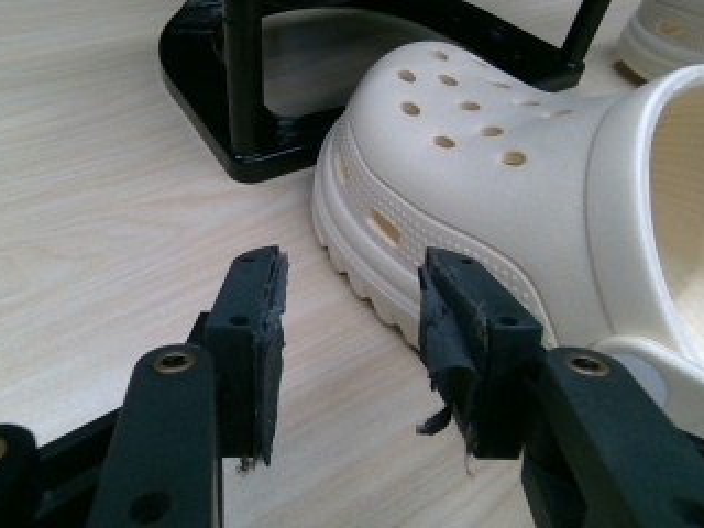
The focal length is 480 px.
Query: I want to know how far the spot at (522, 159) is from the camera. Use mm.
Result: 154 mm.
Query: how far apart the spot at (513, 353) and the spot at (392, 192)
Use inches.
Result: 4.2 in.
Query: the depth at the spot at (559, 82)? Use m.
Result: 0.340 m.
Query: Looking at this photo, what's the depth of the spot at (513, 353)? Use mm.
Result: 76 mm.
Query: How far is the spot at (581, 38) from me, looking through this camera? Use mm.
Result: 331 mm.
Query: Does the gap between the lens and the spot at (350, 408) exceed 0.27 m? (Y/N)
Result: N.
